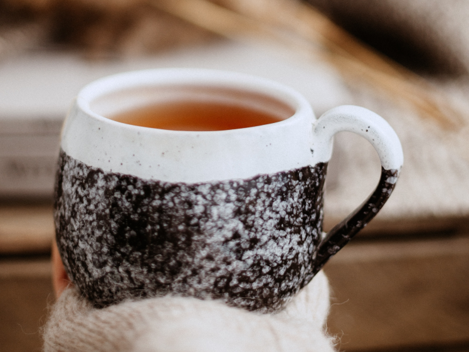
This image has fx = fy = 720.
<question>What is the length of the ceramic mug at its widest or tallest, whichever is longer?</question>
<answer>About 11.9 cm</answer>
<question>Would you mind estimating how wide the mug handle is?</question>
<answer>About 3.2 cm</answer>
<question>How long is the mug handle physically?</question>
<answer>About 6.3 cm</answer>
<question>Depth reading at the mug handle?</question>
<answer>About 26.2 cm</answer>
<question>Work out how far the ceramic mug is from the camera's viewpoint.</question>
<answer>About 24.3 cm</answer>
